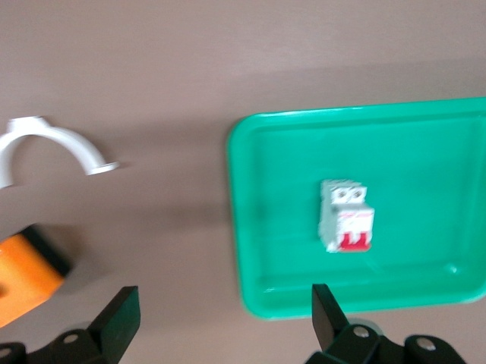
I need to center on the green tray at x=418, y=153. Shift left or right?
right

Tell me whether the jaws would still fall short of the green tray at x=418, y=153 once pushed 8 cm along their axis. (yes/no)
yes

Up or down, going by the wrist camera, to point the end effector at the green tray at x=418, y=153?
up

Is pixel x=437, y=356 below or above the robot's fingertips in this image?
below

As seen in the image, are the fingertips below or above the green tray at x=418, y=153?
below

